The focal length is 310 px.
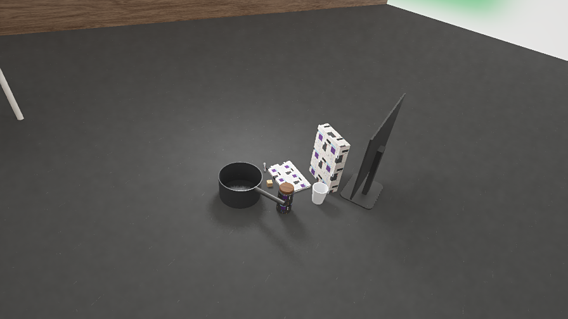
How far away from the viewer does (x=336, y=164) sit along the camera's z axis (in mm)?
1442

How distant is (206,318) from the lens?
3.380 feet

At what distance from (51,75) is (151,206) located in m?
1.55

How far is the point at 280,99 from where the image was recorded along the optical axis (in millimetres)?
2293

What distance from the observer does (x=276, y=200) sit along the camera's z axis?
1302mm

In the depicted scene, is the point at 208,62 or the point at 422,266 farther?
the point at 208,62

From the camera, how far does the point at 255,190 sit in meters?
1.37

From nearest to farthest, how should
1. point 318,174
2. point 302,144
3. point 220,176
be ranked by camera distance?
point 220,176, point 318,174, point 302,144

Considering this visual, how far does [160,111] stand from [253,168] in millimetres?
868

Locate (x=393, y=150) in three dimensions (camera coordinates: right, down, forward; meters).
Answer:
(0.672, -0.053, 1.923)

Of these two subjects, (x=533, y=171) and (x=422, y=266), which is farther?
(x=533, y=171)

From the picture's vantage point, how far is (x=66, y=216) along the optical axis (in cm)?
128.6

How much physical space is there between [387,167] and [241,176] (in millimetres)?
831

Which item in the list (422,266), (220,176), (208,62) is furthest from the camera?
(208,62)

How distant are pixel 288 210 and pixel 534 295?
1034 millimetres

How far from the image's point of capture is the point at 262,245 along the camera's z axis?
4.187ft

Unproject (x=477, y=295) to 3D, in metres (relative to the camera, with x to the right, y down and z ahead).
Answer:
(0.746, 0.526, 1.205)

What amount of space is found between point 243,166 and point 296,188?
280mm

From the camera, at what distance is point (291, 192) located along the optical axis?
4.413ft

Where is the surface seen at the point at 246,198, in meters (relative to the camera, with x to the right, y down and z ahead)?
(-0.167, 0.173, 1.385)

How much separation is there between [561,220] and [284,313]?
152.2 cm

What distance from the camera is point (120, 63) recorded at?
97.11 inches
